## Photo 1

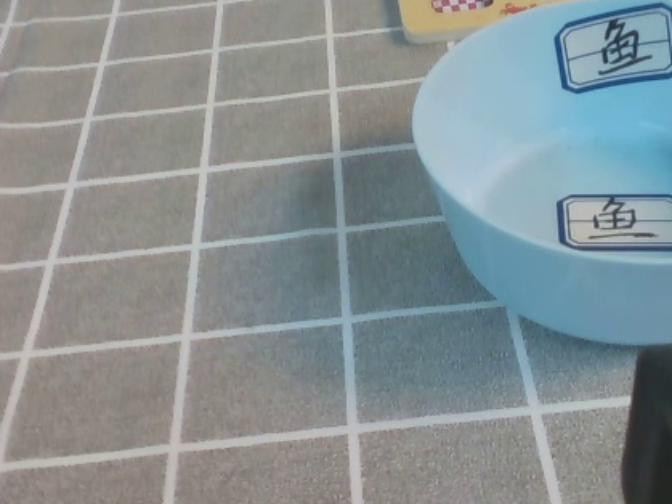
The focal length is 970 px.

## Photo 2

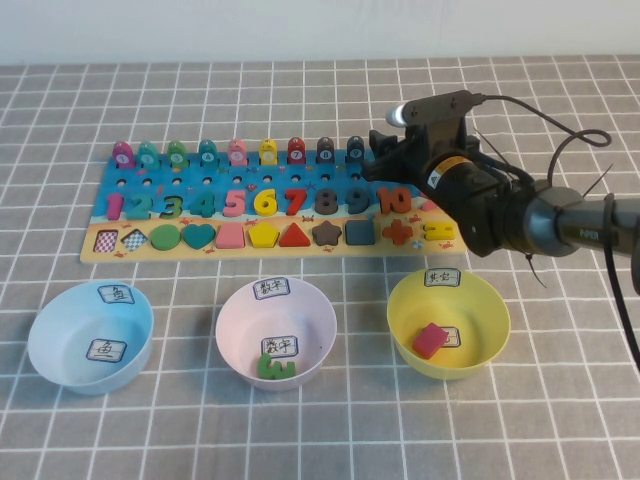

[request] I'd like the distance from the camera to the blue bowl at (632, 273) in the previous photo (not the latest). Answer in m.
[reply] 0.252
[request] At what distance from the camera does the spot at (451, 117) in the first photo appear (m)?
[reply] 0.334
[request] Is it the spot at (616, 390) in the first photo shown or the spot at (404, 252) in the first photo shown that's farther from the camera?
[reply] spot at (404, 252) in the first photo shown
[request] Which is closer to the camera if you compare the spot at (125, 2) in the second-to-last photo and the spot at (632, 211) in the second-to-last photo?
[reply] spot at (632, 211) in the second-to-last photo
